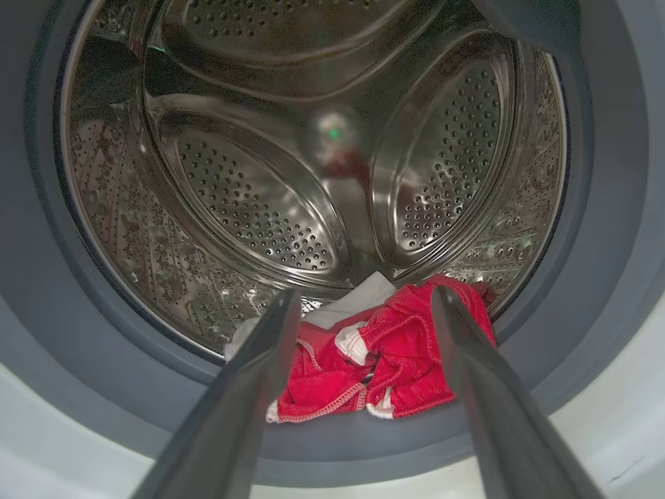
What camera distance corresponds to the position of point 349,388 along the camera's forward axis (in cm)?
24.4

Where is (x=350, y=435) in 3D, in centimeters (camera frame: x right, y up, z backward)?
(1.3, -12.9, -23.4)

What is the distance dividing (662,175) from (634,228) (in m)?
0.03

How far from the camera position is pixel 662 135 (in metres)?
0.11

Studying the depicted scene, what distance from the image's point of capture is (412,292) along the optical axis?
0.883ft

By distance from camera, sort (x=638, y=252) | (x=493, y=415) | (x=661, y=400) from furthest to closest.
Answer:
(x=661, y=400), (x=638, y=252), (x=493, y=415)

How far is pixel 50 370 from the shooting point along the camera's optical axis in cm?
18.1

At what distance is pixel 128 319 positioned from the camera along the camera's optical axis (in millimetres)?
237

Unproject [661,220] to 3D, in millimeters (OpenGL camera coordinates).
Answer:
(136, 12, -122)

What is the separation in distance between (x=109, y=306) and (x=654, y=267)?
0.30m

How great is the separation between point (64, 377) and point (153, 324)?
0.07 meters

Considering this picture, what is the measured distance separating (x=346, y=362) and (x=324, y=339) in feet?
0.09

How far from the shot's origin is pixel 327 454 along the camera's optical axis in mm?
227

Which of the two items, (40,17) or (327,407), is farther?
(327,407)

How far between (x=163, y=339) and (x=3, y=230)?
0.397ft

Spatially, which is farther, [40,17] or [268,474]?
[268,474]

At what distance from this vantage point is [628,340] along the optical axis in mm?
159

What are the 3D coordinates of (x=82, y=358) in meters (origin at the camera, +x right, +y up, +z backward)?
(-0.137, -0.060, -0.195)

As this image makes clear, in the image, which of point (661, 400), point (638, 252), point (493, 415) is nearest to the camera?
point (493, 415)

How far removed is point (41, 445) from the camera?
8.32 inches

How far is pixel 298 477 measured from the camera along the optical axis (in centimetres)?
23.0

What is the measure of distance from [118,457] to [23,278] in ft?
0.40

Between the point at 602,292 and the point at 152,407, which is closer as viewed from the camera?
the point at 602,292
